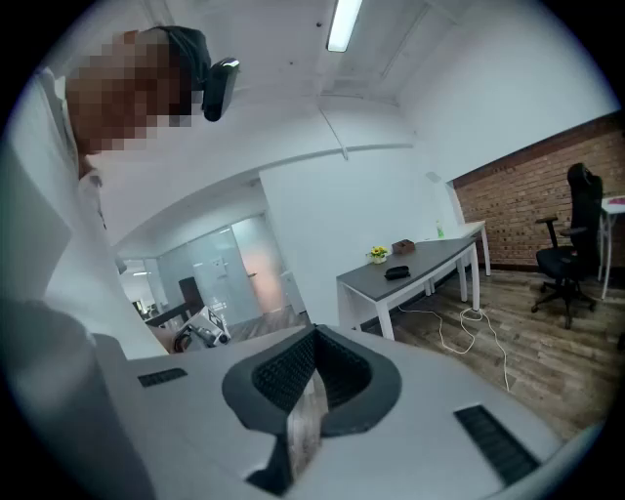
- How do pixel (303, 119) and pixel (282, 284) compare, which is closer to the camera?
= pixel (303, 119)
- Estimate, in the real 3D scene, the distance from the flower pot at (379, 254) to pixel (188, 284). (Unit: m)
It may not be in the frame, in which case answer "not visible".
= 2.14
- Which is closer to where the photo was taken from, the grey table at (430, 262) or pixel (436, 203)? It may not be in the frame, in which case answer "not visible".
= grey table at (430, 262)
